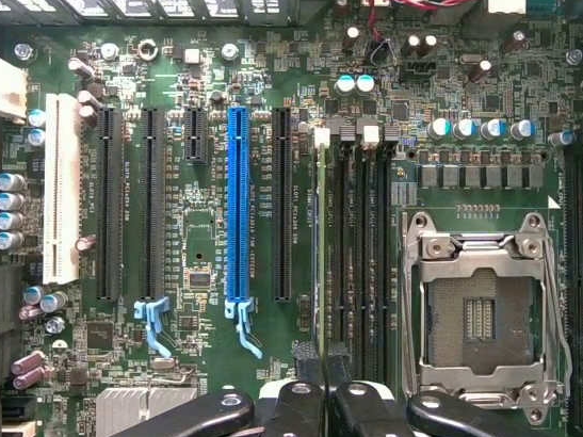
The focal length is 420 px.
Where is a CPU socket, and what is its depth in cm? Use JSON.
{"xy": [486, 348], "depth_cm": 20.0}
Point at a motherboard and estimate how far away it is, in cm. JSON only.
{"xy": [238, 198], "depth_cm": 19.8}
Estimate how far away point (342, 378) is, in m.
0.11
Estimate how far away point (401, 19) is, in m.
0.21
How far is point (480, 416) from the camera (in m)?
0.09
